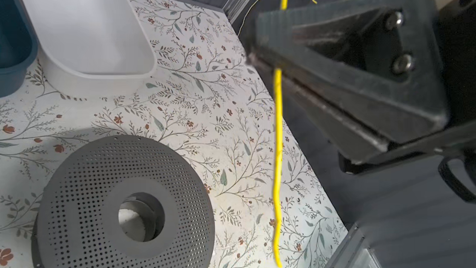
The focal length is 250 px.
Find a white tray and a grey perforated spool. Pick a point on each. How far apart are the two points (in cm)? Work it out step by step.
White tray: pixel (97, 53), depth ≈ 43.6 cm
Grey perforated spool: pixel (92, 264), depth ≈ 24.3 cm
Gap across the image ≈ 27.3 cm
Depth gap = 43.6 - 24.3 = 19.3 cm
Total distance = √(gap across the image² + depth gap²) = √(27.3² + 19.3²) = 33.4 cm
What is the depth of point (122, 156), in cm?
30.9
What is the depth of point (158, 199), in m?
0.315
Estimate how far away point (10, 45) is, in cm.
34.0
